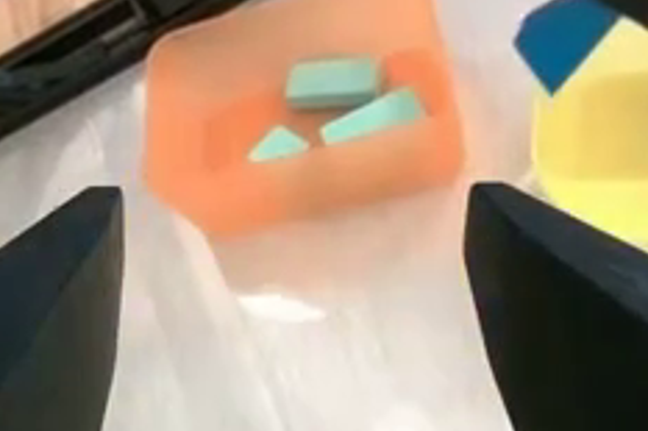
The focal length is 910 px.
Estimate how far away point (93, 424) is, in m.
0.087
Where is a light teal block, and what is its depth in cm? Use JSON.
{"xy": [332, 84], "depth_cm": 58.1}
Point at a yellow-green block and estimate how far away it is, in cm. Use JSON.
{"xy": [282, 143], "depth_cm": 54.9}
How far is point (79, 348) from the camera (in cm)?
8.0
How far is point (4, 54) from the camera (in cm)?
74.3
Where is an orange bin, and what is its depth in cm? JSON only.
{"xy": [221, 62], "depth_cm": 60.7}
